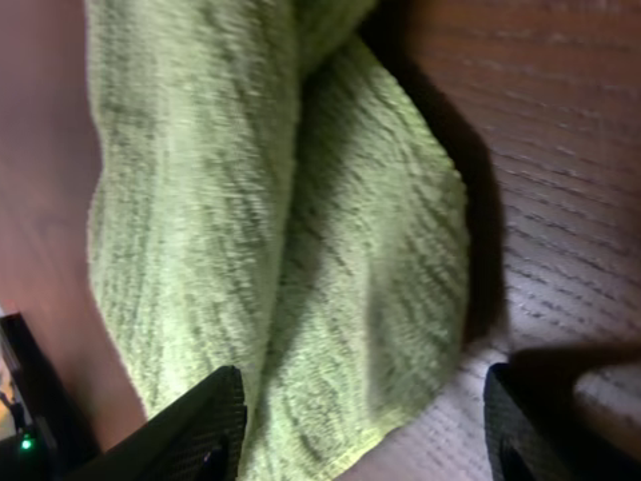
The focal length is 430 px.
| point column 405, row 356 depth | 97 millimeters. |
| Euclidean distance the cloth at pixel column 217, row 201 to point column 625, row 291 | 87 millimeters. |
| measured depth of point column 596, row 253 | 75 millimeters. |
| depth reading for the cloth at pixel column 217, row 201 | 104 millimeters. |
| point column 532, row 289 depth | 85 millimeters. |
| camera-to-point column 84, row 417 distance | 389 millimeters. |
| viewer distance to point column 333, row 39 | 100 millimeters. |
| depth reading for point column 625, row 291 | 73 millimeters. |
